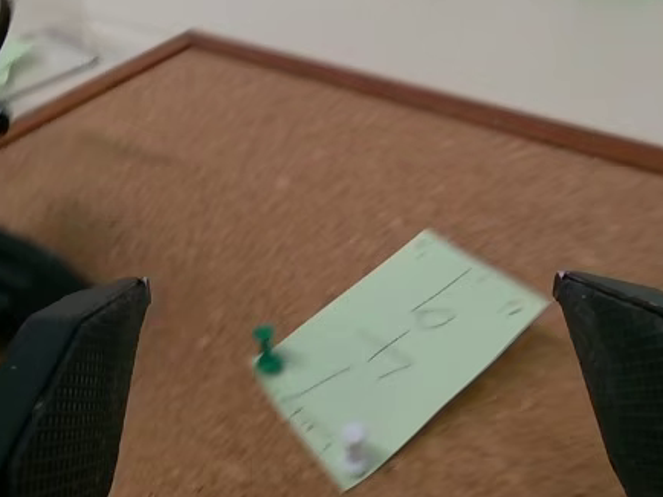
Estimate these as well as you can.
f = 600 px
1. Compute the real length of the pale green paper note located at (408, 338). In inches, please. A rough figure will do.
3in
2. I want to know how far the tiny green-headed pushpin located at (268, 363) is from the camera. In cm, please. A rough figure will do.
18cm
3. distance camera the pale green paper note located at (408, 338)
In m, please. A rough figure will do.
0.18m
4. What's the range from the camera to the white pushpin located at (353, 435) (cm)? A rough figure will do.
15cm
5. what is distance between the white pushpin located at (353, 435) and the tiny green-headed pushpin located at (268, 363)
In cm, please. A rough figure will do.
4cm
